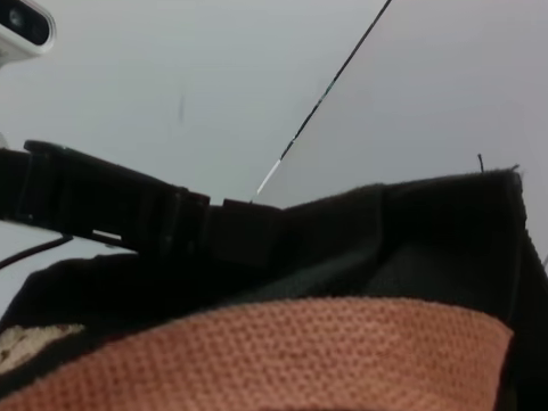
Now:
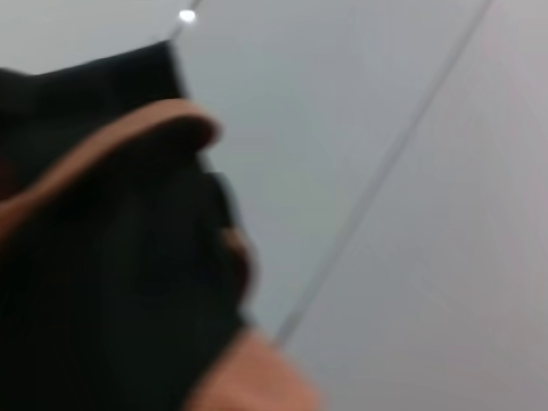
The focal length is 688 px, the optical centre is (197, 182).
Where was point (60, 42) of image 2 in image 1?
[166, 169]
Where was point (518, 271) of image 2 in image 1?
out of view
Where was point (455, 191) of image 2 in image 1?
out of view
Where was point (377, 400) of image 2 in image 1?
out of view
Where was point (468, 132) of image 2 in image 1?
out of view
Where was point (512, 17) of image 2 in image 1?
out of view
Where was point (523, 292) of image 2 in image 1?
out of view
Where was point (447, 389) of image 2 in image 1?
out of view
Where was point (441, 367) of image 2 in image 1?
out of view
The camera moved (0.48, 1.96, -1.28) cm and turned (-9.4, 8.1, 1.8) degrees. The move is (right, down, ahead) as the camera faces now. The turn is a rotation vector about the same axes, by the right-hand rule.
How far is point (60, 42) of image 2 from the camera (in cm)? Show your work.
Same point in image 1: (166, 169)
Lens distortion: small
Corrected for the turn = (166, 169) rotated by (9.4, -8.1, -1.8) degrees = (63, 56)
Parallax in y = 56 - 42 = 14 px
Pixels from centre = 56 - 182 = -126 px
Depth = (focal length * move down - pixels from centre * move ahead) / parallax = (688 * 1.96 - (-126) * (-1.28)) / 14 = (1348.48 - 161.28) / 14 = 1187.2 / 14 = 84.8 cm
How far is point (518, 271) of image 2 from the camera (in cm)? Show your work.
Same point in image 1: out of view, so can't triangulate
Depth: about 55.7 cm
